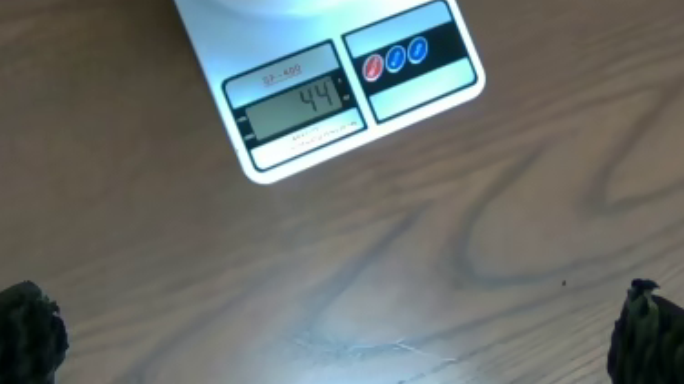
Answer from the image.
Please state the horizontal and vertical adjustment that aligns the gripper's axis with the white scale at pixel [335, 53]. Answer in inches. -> 0.2 inches to the left, 1.7 inches down
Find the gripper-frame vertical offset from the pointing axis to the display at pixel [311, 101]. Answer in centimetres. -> 6.5 centimetres down
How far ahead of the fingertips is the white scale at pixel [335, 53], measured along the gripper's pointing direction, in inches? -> About 9.7 inches
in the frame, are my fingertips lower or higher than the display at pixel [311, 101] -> Lower
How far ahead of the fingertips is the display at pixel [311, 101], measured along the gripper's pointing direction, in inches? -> About 9.2 inches
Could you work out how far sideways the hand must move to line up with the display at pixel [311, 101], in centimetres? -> 1.7 centimetres to the left
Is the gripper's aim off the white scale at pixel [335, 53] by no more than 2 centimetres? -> No
